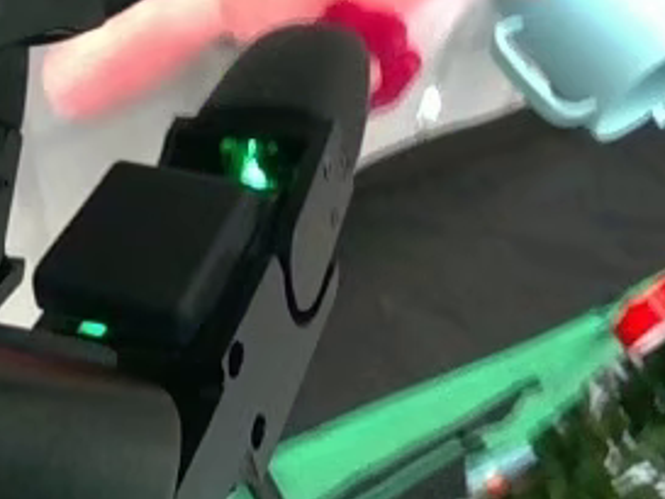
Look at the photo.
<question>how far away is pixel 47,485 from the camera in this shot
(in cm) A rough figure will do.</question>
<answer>7 centimeters</answer>
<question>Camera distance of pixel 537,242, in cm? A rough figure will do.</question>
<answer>103 centimeters</answer>
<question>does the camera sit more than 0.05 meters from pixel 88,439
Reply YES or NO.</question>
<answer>YES</answer>
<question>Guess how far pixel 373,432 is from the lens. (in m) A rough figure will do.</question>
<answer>0.97 meters</answer>
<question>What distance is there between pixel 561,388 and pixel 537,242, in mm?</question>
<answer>317 millimeters</answer>
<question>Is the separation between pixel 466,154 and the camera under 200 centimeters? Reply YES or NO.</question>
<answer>YES</answer>
